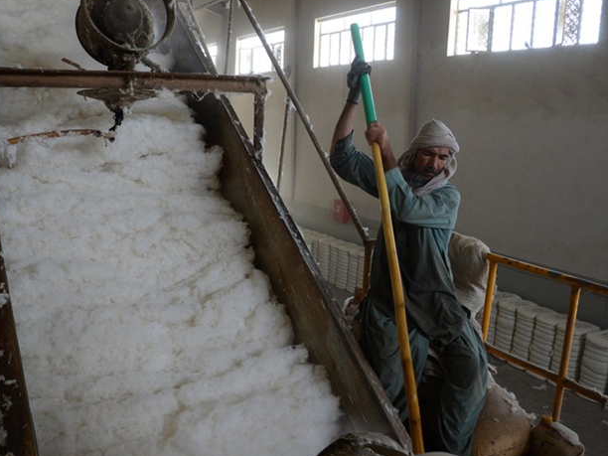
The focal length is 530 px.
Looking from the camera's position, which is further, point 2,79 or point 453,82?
point 453,82

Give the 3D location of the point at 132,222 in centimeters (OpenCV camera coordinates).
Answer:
(-97, -3, 303)

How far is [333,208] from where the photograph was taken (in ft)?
39.6

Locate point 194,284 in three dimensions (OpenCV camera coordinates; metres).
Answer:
(-0.60, 0.31, 2.92)

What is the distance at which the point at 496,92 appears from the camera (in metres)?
8.22

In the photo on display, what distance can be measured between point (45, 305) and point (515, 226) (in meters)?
7.15

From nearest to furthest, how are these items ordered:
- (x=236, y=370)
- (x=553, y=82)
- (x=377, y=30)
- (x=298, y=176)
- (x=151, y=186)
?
1. (x=236, y=370)
2. (x=151, y=186)
3. (x=553, y=82)
4. (x=377, y=30)
5. (x=298, y=176)

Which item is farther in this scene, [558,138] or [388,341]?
[558,138]

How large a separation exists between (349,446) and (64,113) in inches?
112

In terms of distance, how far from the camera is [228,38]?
5.08m

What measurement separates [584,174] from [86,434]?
7049 millimetres

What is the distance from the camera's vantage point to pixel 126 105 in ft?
9.95

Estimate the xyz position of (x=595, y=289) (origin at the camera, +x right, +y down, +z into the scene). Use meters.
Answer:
(1.66, 0.35, 3.01)

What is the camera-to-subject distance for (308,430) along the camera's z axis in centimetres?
244

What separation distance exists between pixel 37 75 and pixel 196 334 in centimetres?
144

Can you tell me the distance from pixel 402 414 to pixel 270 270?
43.3 inches

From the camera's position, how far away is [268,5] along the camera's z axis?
13.3 metres

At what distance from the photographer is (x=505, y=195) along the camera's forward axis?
826cm

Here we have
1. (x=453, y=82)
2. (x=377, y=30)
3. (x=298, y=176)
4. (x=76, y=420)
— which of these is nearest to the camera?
(x=76, y=420)

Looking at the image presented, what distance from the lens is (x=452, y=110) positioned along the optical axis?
9038 mm

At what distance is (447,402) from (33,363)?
200cm

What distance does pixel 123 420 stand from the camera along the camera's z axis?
222cm

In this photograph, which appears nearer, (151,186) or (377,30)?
(151,186)
